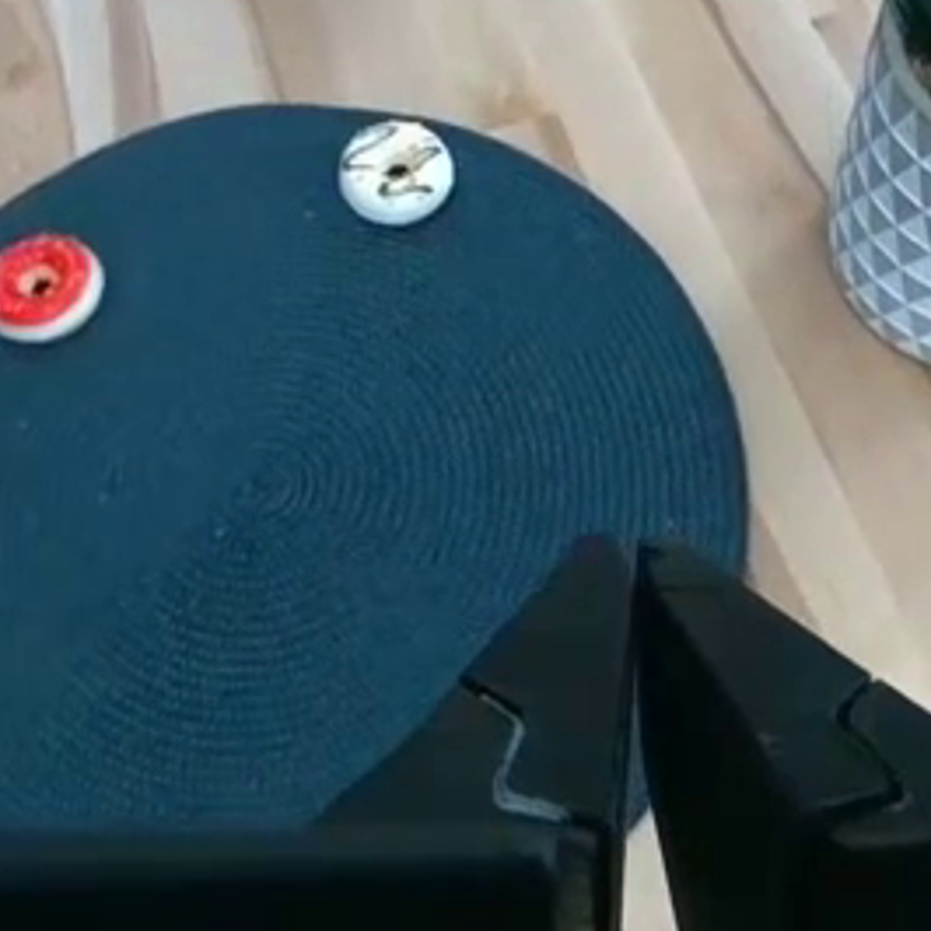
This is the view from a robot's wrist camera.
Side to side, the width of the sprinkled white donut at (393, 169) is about 4.8cm.
